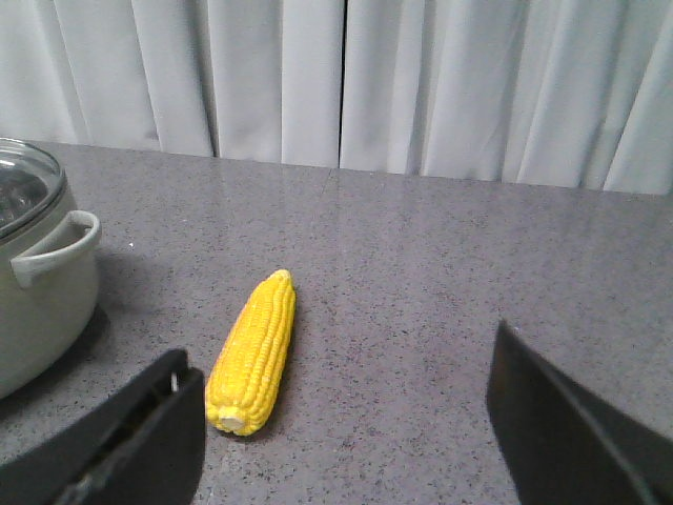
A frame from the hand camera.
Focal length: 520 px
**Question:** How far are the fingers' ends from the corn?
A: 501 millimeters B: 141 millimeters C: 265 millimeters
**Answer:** C

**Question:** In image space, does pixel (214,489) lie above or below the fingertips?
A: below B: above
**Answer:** A

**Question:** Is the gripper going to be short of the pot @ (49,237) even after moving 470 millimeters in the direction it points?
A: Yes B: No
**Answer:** B

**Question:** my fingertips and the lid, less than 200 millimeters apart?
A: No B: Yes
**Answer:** A

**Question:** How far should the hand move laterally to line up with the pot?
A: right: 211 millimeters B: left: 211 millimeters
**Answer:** B

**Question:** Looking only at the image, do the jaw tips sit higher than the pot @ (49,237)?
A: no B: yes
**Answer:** A

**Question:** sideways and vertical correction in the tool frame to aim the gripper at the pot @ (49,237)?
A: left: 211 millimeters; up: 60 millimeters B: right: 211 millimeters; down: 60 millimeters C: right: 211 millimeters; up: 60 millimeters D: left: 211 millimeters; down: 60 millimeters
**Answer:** D

